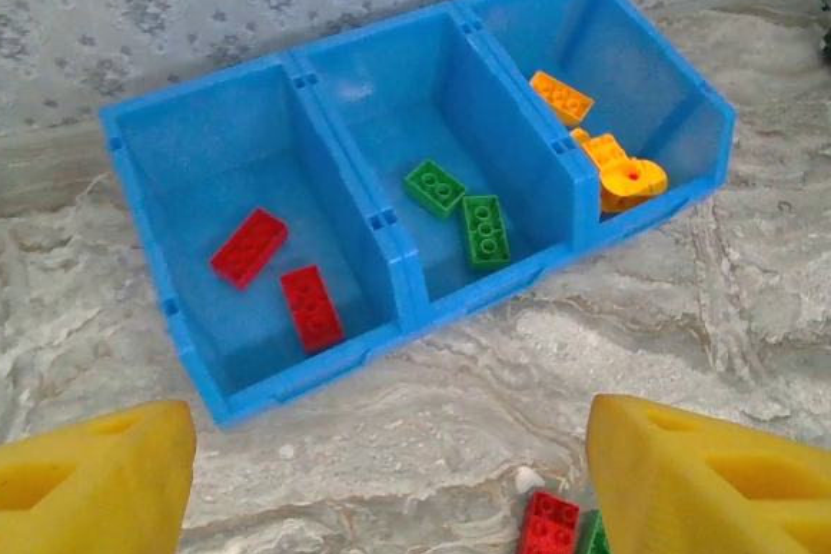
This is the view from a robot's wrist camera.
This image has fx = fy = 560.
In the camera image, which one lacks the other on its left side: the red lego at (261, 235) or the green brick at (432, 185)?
the red lego

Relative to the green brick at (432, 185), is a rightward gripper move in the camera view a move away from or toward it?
toward

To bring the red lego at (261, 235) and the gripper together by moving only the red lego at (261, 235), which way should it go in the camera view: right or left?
right

